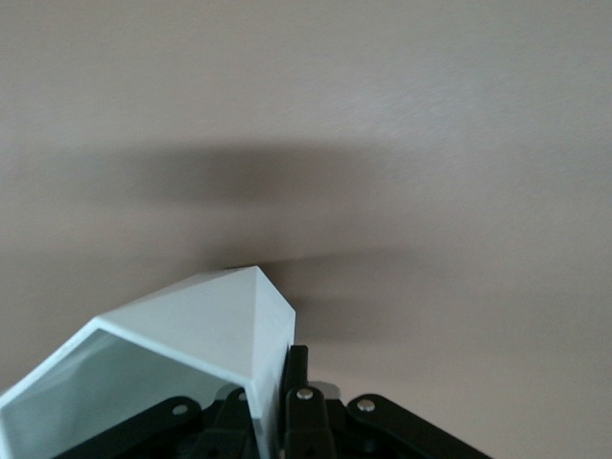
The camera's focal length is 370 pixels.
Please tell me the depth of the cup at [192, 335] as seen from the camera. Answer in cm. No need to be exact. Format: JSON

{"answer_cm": 12}

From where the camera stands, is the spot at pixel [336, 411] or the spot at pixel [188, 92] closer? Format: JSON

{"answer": "spot at pixel [336, 411]"}

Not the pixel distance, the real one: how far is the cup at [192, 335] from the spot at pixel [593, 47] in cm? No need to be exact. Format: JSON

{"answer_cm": 21}

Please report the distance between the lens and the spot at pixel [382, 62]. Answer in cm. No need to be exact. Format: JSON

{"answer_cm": 18}

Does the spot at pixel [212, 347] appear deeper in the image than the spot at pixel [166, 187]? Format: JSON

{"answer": false}

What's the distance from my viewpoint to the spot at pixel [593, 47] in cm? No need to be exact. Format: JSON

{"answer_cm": 17}

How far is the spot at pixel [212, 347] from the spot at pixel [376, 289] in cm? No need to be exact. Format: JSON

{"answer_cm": 12}

